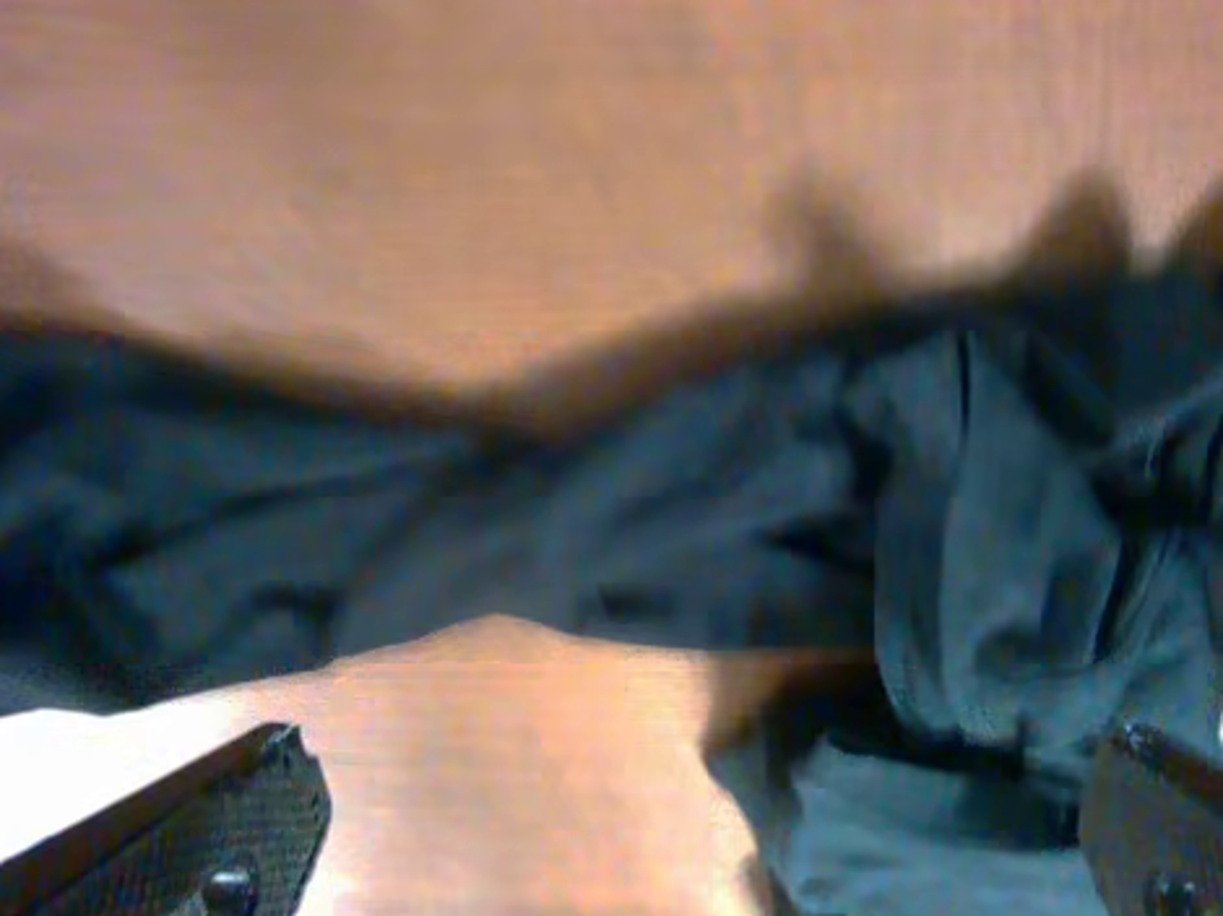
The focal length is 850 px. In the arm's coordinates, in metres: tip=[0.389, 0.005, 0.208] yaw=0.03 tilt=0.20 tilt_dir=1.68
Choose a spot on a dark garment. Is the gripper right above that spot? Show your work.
Dark garment: pixel (1128, 495)
Where the gripper would land: (713, 440)
Error right in the image ≈ 0.133 m
Error up in the image ≈ -0.016 m
Image right, in the arm's axes = (cos(yaw), sin(yaw)) = (cos(0.03), sin(0.03)) = (1.000, 0.030)
Image up, in the arm's axes = (-sin(yaw), cos(yaw)) = (-0.030, 1.000)
Move = error right × image right + error up × image up = 0.133 × (1.000, 0.030) + (-0.016) × (-0.030, 1.000) = (0.133, -0.012) m
New position = tip + move = (0.389, 0.005) + (0.133, -0.012) = (0.522, -0.007) m
Length of the move = √(0.133² + (-0.012)²) = 0.134 m
Lined up (within 0.02 m)? 0.134 ≥ 0.02, so no
